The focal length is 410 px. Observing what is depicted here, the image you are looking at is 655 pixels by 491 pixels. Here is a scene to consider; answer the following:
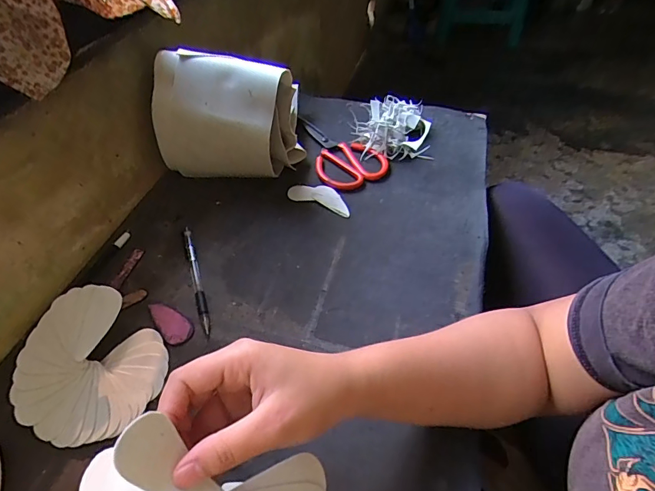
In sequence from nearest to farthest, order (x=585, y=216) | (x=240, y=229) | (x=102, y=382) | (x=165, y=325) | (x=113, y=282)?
1. (x=102, y=382)
2. (x=165, y=325)
3. (x=113, y=282)
4. (x=240, y=229)
5. (x=585, y=216)

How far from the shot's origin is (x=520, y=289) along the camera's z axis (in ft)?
1.952

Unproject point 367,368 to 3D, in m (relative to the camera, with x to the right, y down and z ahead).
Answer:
(0.025, 0.079, 0.269)

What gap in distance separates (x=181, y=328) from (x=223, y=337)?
46mm

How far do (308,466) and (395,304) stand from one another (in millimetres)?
209

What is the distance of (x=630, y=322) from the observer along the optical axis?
0.276 m

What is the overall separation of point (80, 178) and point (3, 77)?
13.4 cm

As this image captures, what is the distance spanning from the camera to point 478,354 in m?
0.317

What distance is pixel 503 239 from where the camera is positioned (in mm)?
570

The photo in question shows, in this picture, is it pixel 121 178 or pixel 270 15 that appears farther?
pixel 270 15

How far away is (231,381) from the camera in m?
0.234

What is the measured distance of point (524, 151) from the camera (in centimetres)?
141.9

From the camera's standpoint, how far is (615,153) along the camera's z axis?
4.794 ft

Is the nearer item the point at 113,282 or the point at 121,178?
the point at 113,282

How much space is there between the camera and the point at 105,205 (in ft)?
1.660

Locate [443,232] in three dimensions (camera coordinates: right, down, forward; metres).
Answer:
(0.140, -0.015, 0.511)

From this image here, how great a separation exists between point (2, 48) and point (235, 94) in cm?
22.6

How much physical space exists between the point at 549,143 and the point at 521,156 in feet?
0.494

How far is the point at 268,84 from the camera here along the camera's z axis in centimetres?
48.2

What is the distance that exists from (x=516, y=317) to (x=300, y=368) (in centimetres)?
21.3

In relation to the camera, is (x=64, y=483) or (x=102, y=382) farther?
(x=102, y=382)

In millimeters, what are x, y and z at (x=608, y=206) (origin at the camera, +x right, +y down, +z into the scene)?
(812, -114, 1251)

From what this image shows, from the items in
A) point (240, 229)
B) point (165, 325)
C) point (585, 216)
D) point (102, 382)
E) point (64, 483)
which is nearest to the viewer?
point (64, 483)
